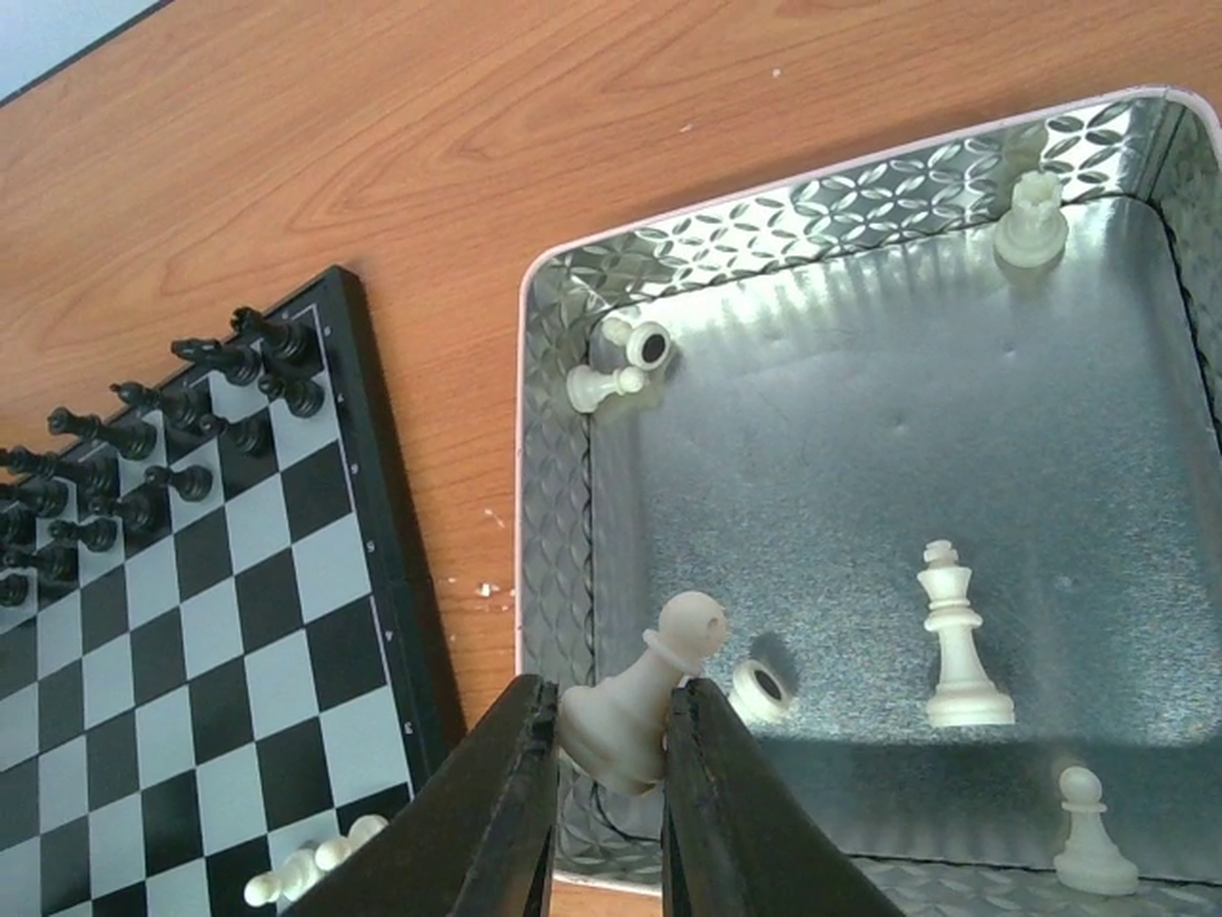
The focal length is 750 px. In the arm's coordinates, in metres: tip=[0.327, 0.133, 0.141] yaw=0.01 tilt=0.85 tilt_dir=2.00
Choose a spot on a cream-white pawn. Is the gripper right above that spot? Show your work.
Cream-white pawn: pixel (1093, 864)
Going straight down, the gripper lands at: (621, 709)
Gap right in the image ≈ 0.060 m
Gap up in the image ≈ -0.038 m
Image right, in the arm's axes = (cos(yaw), sin(yaw)) = (cos(0.01), sin(0.01)) = (1.000, 0.010)
Image up, in the arm's axes = (-sin(yaw), cos(yaw)) = (-0.010, 1.000)
Move = gap right · image right + gap up · image up = 0.060 · (1.000, 0.010) + (-0.038) · (-0.010, 1.000) = (0.060, -0.037) m
Target = tip + move = (0.327, 0.133) + (0.060, -0.037) = (0.387, 0.096) m
Length of the move = √(0.060² + (-0.037)²) = 0.070 m
Lined up (within 0.02 m)? 0.070 ≥ 0.02, so no
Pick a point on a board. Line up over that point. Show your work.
Board: pixel (231, 688)
Going straight down, the gripper lands at: (621, 709)
Gap right in the image ≈ -0.214 m
Gap up in the image ≈ -0.003 m
Image right, in the arm's axes = (cos(yaw), sin(yaw)) = (cos(0.01), sin(0.01)) = (1.000, 0.010)
Image up, in the arm's axes = (-sin(yaw), cos(yaw)) = (-0.010, 1.000)
Move = gap right · image right + gap up · image up = -0.214 · (1.000, 0.010) + (-0.003) · (-0.010, 1.000) = (-0.214, -0.005) m
Target = tip + move = (0.327, 0.133) + (-0.214, -0.005) = (0.113, 0.128) m
Length of the move = √((-0.214)² + (-0.005)²) = 0.214 m
Lined up before moving (within 0.02 m)? 0.214 ≥ 0.02, so no
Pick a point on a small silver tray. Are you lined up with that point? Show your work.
Small silver tray: pixel (875, 392)
Going straight down, the gripper lands at: (621, 709)
Gap right in the image ≈ 0.024 m
Gap up in the image ≈ 0.082 m
Image right, in the arm's axes = (cos(yaw), sin(yaw)) = (cos(0.01), sin(0.01)) = (1.000, 0.010)
Image up, in the arm's axes = (-sin(yaw), cos(yaw)) = (-0.010, 1.000)
Move = gap right · image right + gap up · image up = 0.024 · (1.000, 0.010) + 0.082 · (-0.010, 1.000) = (0.023, 0.082) m
Target = tip + move = (0.327, 0.133) + (0.023, 0.082) = (0.350, 0.215) m
Length of the move = √(0.023² + 0.082²) = 0.085 m
Lined up (within 0.02 m)? 0.085 ≥ 0.02, so no
